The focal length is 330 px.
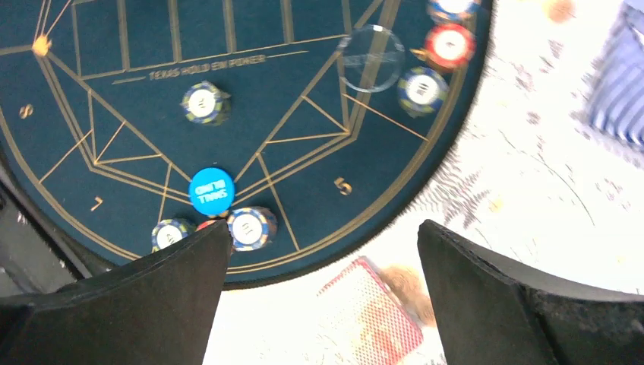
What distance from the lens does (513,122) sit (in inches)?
12.14

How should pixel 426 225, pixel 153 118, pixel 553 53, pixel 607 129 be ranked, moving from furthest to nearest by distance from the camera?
1. pixel 153 118
2. pixel 553 53
3. pixel 607 129
4. pixel 426 225

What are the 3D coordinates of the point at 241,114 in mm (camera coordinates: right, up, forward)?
(-88, 75, 345)

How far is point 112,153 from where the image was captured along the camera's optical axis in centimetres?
36.7

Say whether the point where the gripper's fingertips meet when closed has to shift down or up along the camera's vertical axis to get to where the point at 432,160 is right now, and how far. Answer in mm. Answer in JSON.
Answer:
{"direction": "up", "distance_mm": 43}

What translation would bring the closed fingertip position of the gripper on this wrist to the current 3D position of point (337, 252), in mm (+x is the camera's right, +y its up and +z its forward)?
(13, -47, 180)

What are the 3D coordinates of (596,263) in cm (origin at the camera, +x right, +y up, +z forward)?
(24.9, -7.1, 29.8)

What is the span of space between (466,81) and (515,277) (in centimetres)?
27.5

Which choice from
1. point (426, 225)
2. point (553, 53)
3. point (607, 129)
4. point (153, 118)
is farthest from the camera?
point (153, 118)

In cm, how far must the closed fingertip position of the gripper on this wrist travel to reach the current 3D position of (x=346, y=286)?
18.5

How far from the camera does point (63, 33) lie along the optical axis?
1.236ft

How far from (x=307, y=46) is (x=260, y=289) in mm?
256

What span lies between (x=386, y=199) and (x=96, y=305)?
27.9 centimetres

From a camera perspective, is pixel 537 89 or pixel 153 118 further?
pixel 153 118

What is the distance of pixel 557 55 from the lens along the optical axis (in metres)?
0.303

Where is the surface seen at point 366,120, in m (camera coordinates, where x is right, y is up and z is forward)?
(0.041, 0.065, 0.325)

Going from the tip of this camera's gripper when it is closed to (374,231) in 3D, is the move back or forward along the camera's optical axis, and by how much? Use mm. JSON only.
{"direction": "forward", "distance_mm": 175}

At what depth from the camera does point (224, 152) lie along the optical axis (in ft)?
1.140

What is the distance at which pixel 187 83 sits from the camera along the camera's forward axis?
0.354 metres

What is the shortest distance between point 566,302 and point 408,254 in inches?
10.74

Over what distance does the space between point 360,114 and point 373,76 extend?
38mm

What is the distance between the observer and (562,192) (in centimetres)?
30.2

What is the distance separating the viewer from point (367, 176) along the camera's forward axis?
32.5 cm

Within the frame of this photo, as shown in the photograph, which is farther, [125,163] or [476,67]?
[125,163]

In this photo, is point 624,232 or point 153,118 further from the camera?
point 153,118

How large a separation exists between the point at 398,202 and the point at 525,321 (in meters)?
0.254

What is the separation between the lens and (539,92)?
305 millimetres
